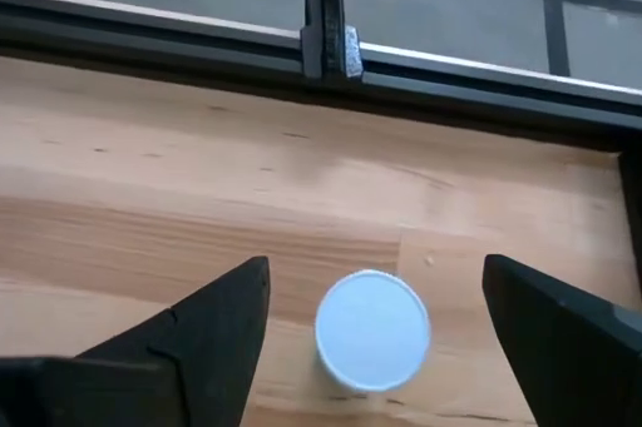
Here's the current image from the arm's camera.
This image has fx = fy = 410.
Q1. How wide must the gripper open to fit around the white cap, in centimeters? Leave out the unit.
A1. 2.5

Q2. Range to the white cap, in centimeters? Leave out the unit.
A2. 9.0

